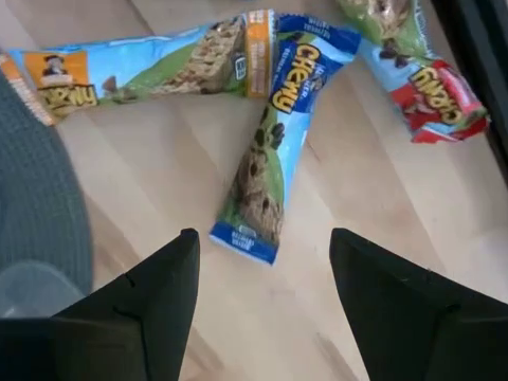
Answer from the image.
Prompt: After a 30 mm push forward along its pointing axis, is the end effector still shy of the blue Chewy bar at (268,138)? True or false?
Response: true

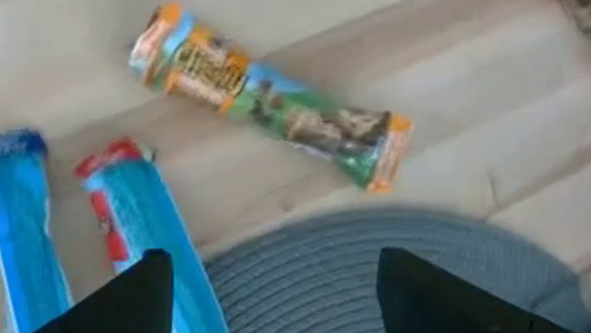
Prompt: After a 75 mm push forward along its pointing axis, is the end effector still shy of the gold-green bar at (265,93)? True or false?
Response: true

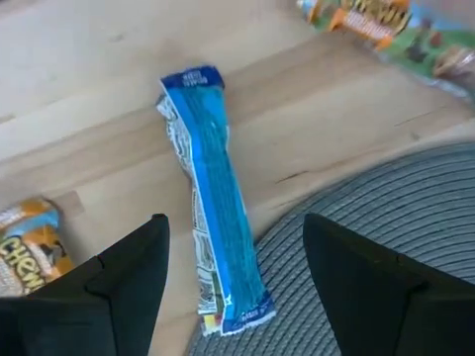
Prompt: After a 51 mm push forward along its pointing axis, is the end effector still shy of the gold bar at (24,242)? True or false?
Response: false

